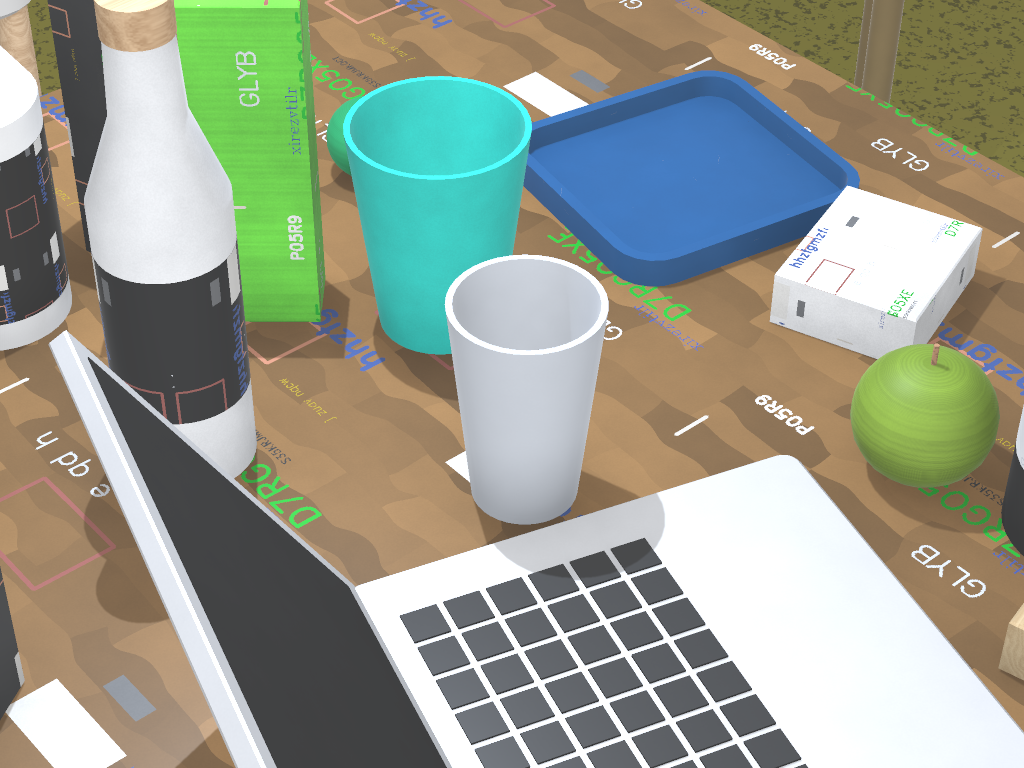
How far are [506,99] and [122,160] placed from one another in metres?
0.213

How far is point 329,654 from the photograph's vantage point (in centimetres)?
72.7

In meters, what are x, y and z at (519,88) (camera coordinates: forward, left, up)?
(1.169, -0.004, 0.166)

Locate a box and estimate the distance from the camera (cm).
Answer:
(875,274), 98.7 cm

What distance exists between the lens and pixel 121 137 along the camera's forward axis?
0.812 m

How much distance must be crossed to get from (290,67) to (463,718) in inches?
11.90

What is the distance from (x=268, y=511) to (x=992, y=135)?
1774 mm

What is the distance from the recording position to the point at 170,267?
0.834 metres

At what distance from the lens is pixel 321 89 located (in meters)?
1.167

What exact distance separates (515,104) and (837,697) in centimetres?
31.6

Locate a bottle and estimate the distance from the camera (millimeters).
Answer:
(167, 241), 826 millimeters

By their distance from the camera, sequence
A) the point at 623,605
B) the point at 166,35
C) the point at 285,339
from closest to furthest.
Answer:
the point at 166,35, the point at 623,605, the point at 285,339

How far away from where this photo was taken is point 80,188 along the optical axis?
3.352ft

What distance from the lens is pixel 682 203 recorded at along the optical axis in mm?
1079

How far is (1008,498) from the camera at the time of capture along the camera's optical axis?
890 millimetres

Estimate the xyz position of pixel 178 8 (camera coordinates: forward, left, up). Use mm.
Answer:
(894, 144, 162)

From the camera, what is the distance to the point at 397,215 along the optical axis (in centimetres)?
92.8

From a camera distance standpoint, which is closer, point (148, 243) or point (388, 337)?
point (148, 243)

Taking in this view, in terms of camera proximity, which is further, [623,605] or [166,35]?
[623,605]
